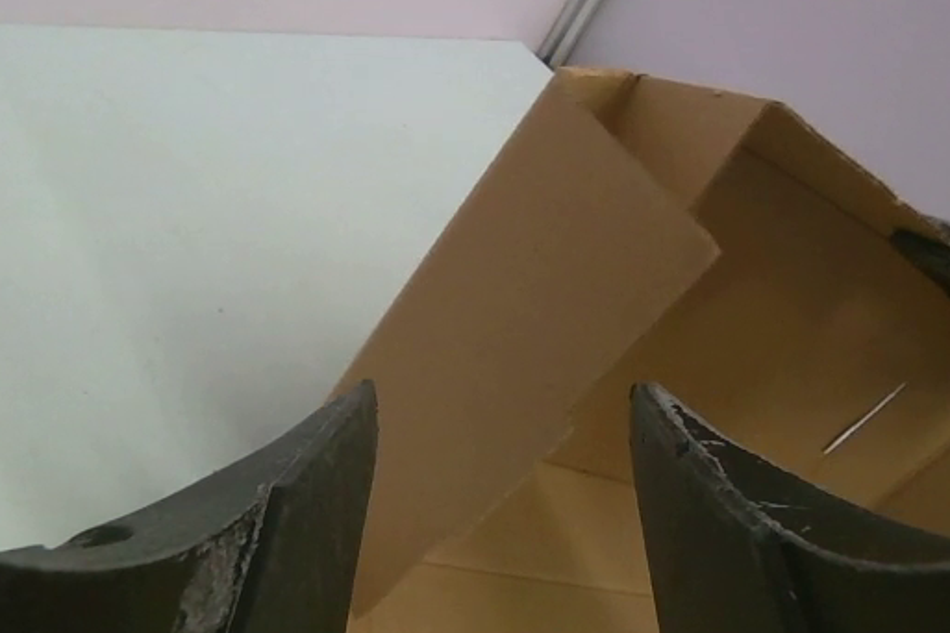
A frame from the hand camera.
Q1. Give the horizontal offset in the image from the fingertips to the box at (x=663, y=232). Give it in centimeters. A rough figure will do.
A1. right by 4

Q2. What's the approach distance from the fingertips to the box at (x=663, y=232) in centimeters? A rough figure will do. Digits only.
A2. 5

